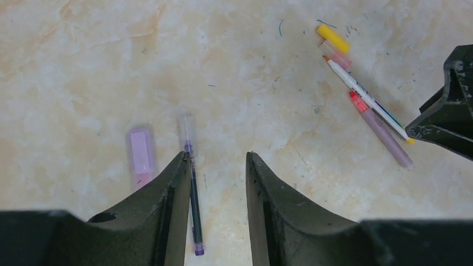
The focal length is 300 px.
Which way, left or right, should the pink pen cap seen at (142, 152) be dragged across the image to reach the white pen seen at (348, 79)?
Answer: right
Does forward motion of 51 mm put the gripper's fingertips on the near side of the point level with the pink pen cap seen at (142, 152)?
Answer: yes
If the pink pen cap seen at (142, 152) is your reference, is the white pen seen at (348, 79) up or down in this image?
Answer: up
